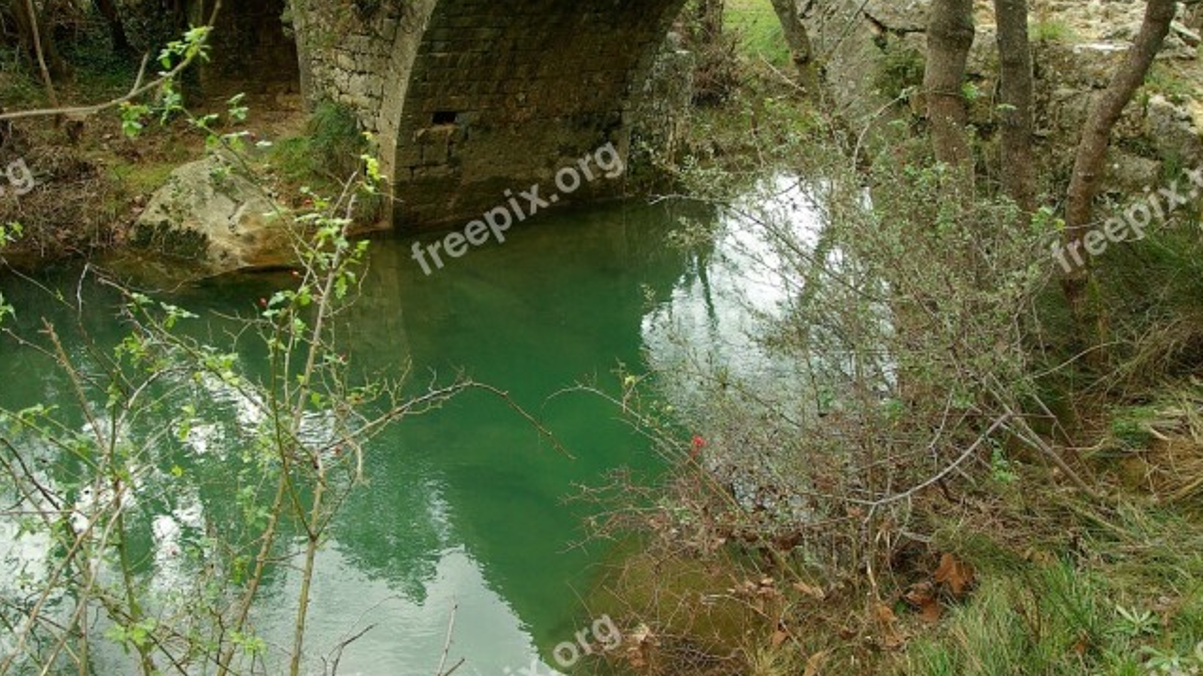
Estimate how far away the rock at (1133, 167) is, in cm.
418.4
